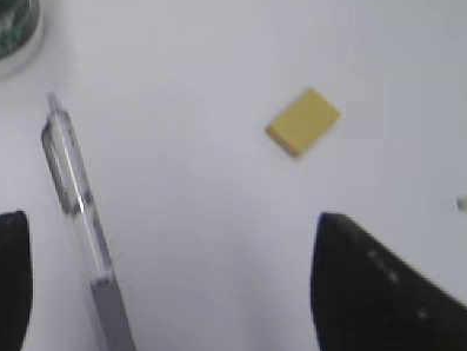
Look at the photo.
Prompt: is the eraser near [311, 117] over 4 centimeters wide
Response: no

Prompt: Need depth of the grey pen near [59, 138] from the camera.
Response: 27.4 centimeters

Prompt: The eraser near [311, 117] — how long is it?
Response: 3.3 centimeters

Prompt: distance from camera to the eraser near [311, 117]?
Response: 28.8 centimeters

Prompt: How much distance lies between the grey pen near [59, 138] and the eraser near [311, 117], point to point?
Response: 12.4 centimeters

